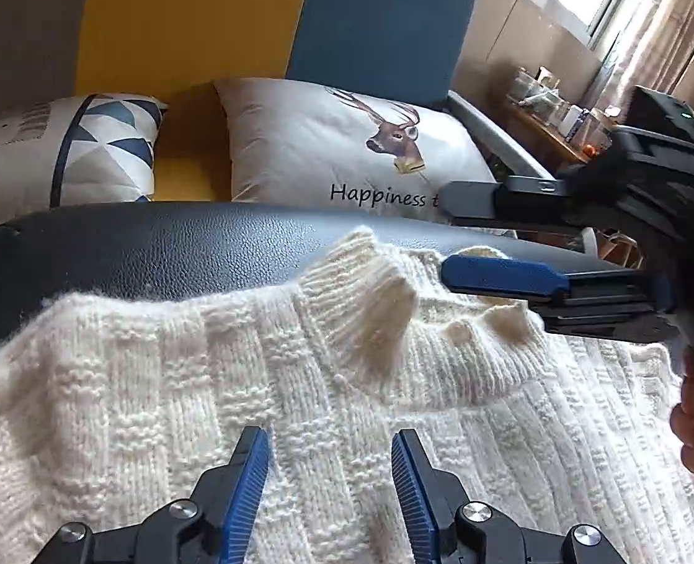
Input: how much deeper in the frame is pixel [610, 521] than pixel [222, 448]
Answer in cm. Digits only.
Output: 3.1
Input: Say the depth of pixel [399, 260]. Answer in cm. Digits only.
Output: 21.9
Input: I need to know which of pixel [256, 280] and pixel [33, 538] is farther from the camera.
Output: pixel [256, 280]
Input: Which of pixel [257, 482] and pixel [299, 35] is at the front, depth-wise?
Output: pixel [257, 482]
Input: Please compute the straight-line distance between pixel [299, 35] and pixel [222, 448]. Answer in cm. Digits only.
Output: 70.1
